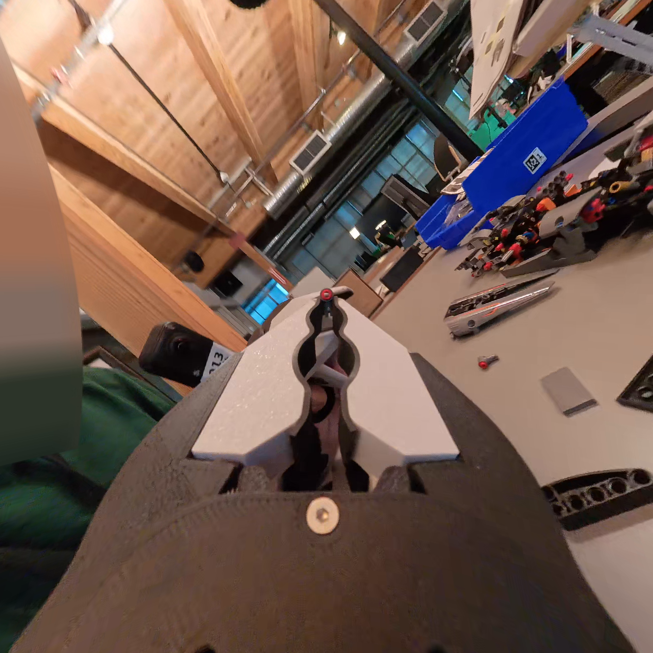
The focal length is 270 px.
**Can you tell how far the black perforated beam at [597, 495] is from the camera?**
11.2 cm

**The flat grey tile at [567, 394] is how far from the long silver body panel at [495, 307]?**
12.8 cm

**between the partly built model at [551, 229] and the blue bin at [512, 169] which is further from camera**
the blue bin

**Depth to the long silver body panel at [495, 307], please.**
26.7 cm

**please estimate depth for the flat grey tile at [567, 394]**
15.5 cm

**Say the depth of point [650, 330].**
14.8 cm

